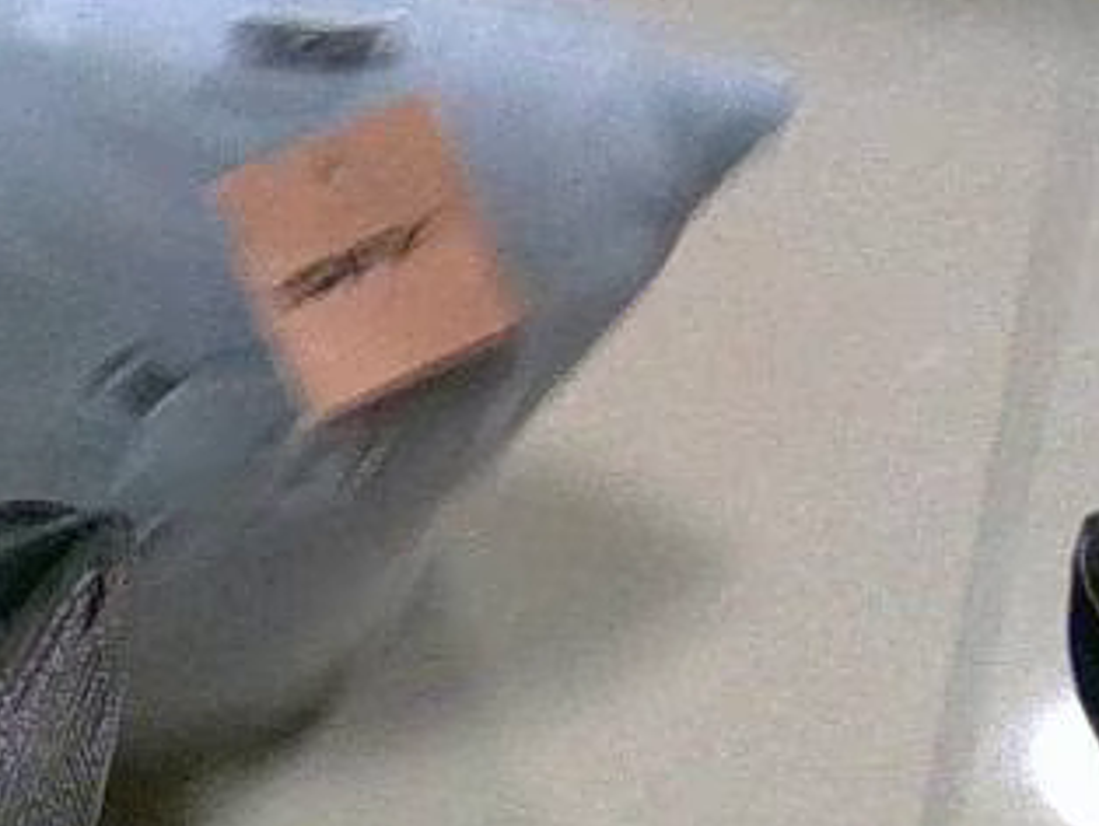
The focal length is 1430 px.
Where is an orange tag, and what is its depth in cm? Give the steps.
Position in the image: (369, 267)
Endpoints: (314, 138), (418, 380)
Size in pixels = √((418 - 314)² + (380 - 138)²) = 263 px
Real size ≈ 5.0 cm
Depth = focal length · real size / size in pixels = 1430 · 5.0 / 263 = 27.2 cm
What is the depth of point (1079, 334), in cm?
68.7
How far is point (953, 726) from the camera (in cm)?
59.4
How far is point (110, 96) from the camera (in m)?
0.264
